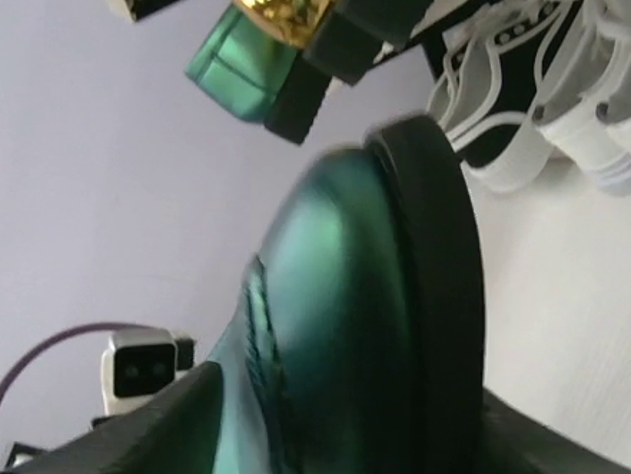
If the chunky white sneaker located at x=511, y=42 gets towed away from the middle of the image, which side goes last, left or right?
left

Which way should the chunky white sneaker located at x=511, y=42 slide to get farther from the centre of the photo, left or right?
right

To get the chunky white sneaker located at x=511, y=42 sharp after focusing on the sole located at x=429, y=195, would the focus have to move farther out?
yes

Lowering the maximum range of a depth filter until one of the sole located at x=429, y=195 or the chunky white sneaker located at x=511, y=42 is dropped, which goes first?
the chunky white sneaker

